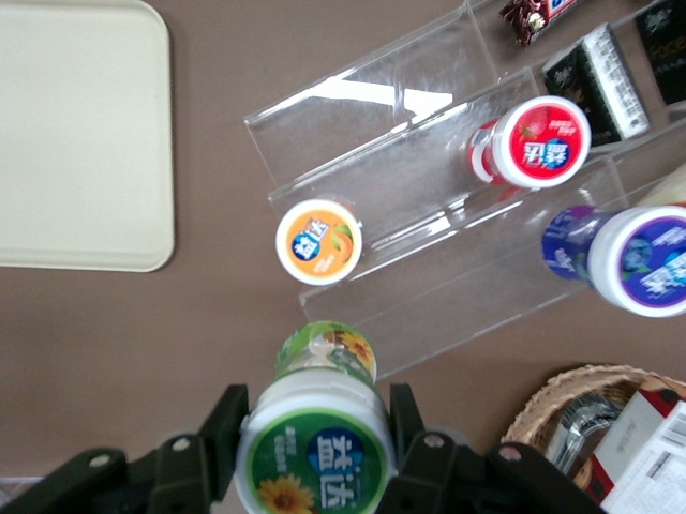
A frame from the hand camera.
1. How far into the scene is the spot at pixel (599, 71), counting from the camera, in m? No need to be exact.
0.27 m
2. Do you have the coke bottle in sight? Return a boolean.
false
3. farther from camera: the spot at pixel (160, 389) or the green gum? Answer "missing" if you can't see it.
the spot at pixel (160, 389)
